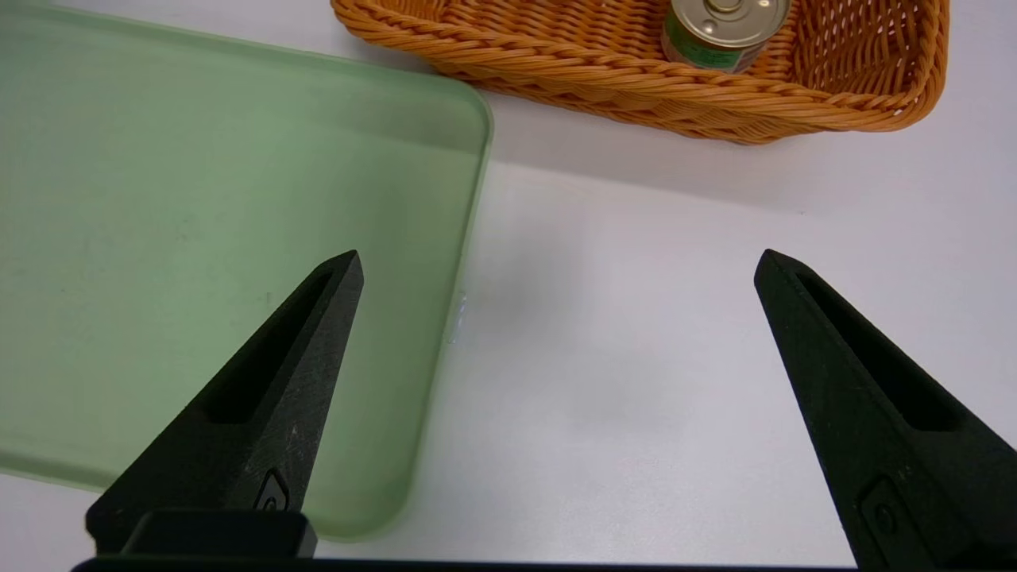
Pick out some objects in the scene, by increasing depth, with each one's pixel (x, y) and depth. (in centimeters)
- brown wicker basket: [836, 65], 28.9 cm
- green tray: [164, 191], 30.8 cm

